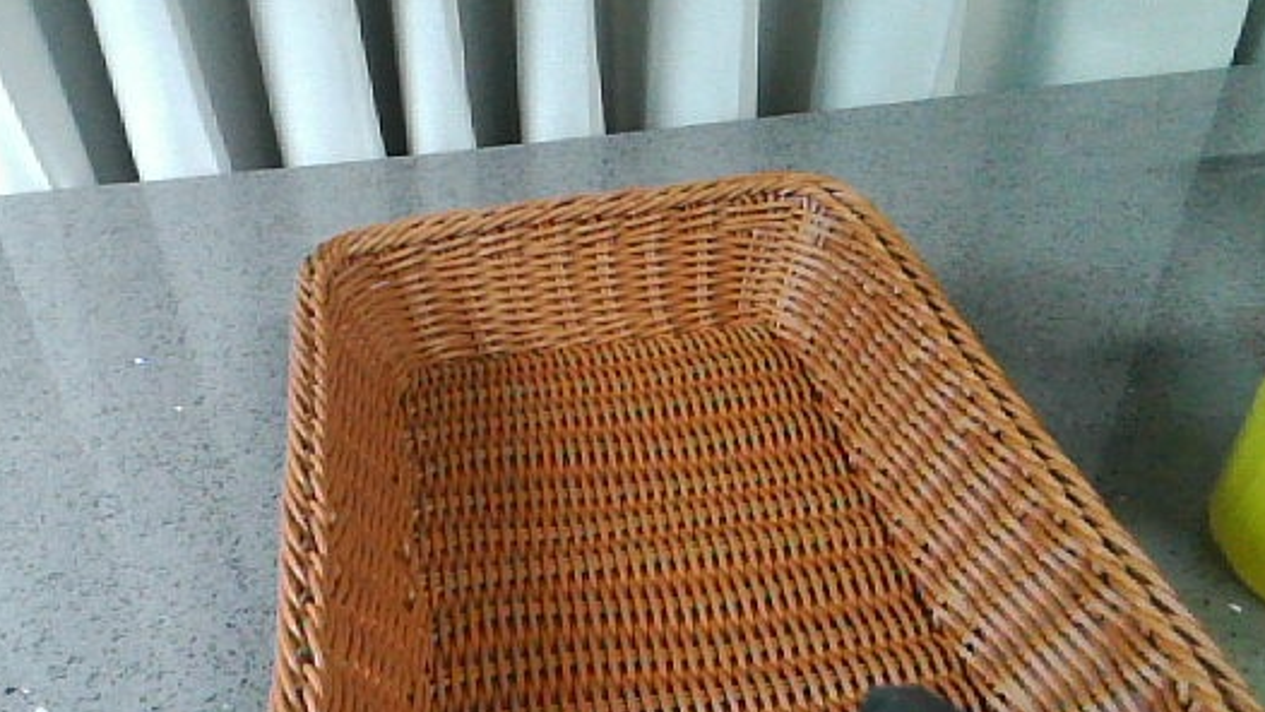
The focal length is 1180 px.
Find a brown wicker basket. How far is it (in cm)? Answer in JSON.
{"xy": [660, 472], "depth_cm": 45.2}
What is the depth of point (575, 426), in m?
0.477
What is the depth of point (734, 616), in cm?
39.4
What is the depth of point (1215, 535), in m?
0.423
